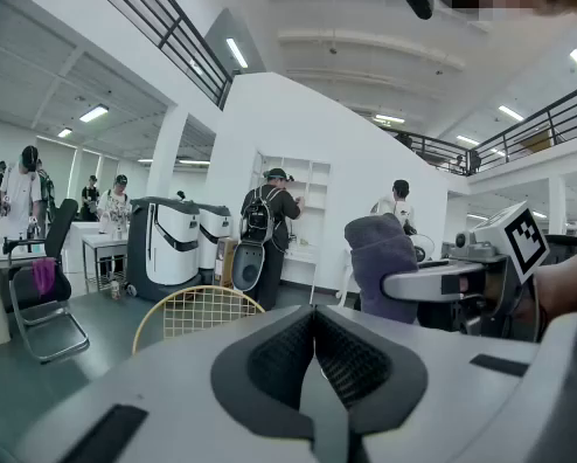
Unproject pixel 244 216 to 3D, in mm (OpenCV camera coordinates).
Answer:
(-428, -139, 1710)

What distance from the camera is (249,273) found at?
1651 mm

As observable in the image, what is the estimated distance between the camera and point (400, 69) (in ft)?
10.43

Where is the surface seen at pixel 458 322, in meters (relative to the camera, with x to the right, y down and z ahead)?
(0.201, 0.116, 0.146)

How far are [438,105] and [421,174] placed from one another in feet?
14.87

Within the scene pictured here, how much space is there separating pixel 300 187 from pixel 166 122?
2130mm

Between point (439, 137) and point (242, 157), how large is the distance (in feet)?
21.73

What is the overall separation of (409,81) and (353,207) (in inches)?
200.83

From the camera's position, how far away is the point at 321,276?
2421 mm

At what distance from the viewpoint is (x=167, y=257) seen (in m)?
1.59

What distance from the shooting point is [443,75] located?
254.1 centimetres

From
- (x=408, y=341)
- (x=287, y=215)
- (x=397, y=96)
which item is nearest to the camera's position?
(x=408, y=341)

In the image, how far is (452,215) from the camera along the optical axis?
12.685ft

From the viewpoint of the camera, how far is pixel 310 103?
2.38 metres

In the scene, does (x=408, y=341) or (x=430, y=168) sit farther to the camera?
(x=430, y=168)

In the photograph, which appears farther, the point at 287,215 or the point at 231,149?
the point at 231,149

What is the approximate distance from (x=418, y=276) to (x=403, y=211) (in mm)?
1851

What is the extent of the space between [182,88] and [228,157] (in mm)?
1240

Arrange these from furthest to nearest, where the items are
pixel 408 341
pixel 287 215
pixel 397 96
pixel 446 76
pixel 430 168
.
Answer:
pixel 397 96 → pixel 446 76 → pixel 430 168 → pixel 287 215 → pixel 408 341

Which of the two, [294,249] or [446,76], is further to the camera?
[446,76]

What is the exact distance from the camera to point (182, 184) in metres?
5.16

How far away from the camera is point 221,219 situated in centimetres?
236.0

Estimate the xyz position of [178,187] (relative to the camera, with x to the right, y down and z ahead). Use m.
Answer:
(-3.574, -1.346, 5.189)
